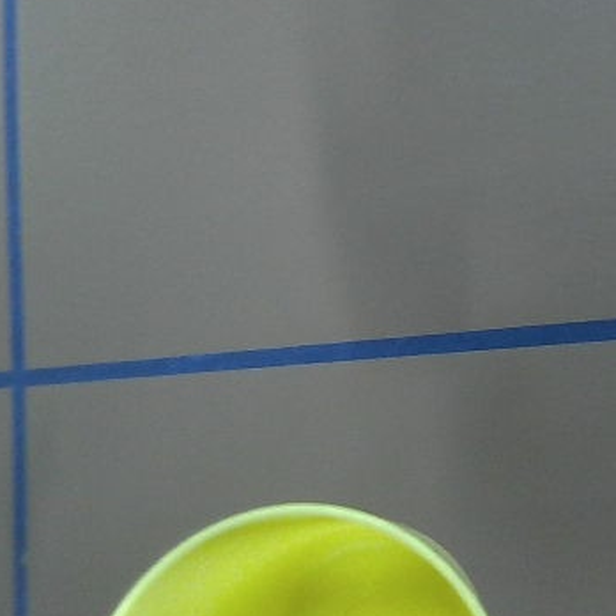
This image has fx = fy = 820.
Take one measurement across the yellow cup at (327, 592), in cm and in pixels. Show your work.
Physical size ≈ 7.5 cm
Edge pixels: (128, 592), (475, 592)
Apparent size = 475 - 128 = 347 px
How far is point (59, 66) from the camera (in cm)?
49.7
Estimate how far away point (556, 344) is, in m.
0.395
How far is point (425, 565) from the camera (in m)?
0.217
